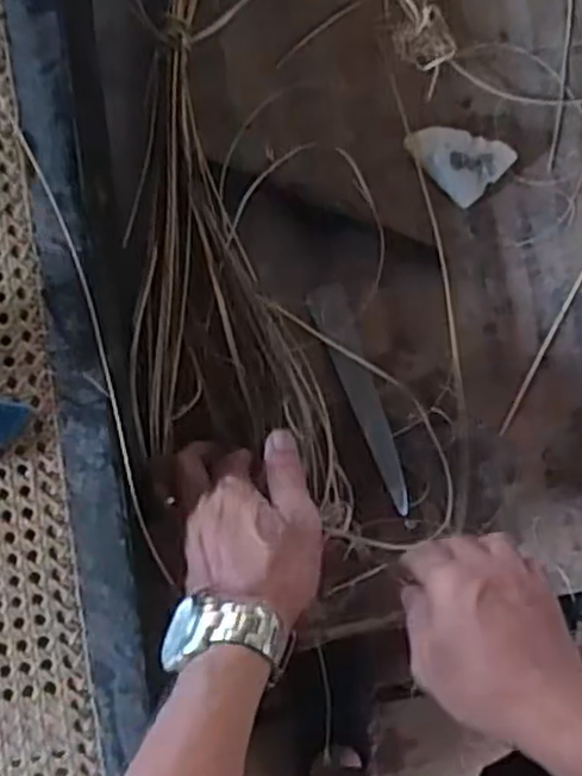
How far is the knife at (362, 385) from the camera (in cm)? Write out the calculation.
Edge pixels: (321, 286), (403, 515)
Physical size parallel to the image plane ≈ 18.2 cm
Size in the image = √((403 − 321)² + (515 − 286)²) = 243 px
Focal length ≈ 790 px
Distance from the camera = focal length × physical size / size in the image = 790 × 18.2 / 243 = 59.2 cm
